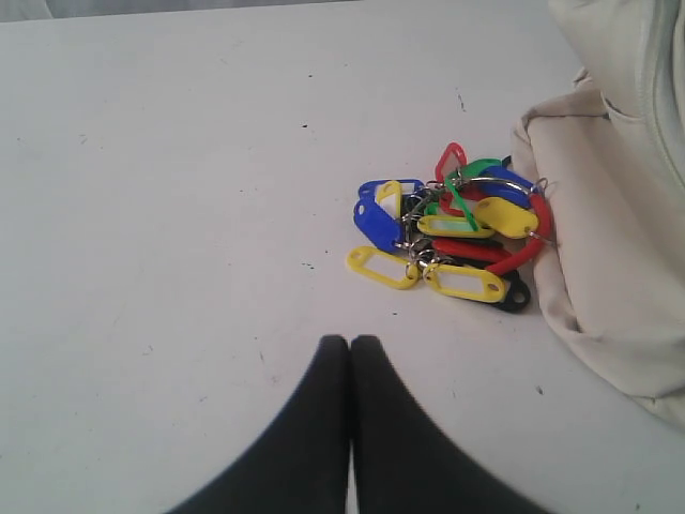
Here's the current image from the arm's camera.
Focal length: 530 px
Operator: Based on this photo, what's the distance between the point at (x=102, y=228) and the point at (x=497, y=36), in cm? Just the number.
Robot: 43.1
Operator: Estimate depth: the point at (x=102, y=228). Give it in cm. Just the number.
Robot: 36.4
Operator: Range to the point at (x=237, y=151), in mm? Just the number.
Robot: 428
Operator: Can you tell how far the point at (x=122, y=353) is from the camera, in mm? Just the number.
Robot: 285
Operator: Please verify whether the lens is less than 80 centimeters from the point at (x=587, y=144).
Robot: Yes
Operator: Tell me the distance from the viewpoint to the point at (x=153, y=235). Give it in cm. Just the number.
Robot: 35.7
